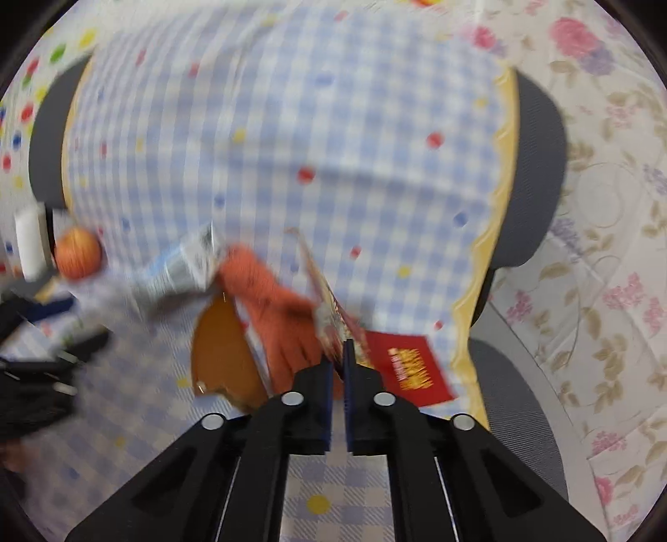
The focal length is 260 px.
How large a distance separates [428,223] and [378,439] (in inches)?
8.62

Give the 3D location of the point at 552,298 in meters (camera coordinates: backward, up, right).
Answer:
(-0.306, -0.022, 0.348)

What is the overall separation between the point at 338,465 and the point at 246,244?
22.0 centimetres

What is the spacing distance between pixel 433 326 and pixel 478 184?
164 millimetres

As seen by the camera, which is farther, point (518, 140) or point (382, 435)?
point (518, 140)

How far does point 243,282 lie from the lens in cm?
22.3

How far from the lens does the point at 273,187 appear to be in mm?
224

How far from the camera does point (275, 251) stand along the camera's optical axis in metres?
0.259

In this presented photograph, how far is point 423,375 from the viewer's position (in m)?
0.222

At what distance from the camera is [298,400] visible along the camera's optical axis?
0.252 feet

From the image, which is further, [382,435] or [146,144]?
[146,144]

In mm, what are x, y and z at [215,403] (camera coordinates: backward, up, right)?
(-165, -90, -92)

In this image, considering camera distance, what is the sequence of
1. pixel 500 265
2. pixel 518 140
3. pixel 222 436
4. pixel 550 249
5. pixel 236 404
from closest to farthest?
pixel 222 436 < pixel 236 404 < pixel 518 140 < pixel 500 265 < pixel 550 249

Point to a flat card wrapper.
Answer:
(329, 304)

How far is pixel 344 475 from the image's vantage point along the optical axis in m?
0.147

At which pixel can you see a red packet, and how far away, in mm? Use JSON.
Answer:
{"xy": [413, 367], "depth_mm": 228}

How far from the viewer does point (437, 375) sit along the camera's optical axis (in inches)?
8.87

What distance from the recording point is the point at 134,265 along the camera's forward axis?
25.6cm

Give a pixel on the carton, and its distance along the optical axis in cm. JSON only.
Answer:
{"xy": [179, 267], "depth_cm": 18.1}

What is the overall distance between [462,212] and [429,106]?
0.368 feet
